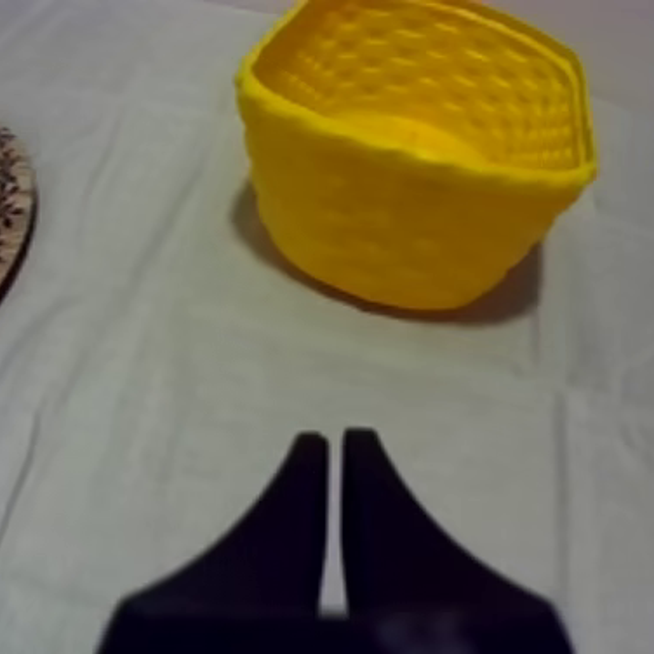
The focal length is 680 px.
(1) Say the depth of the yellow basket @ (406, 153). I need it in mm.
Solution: 276 mm
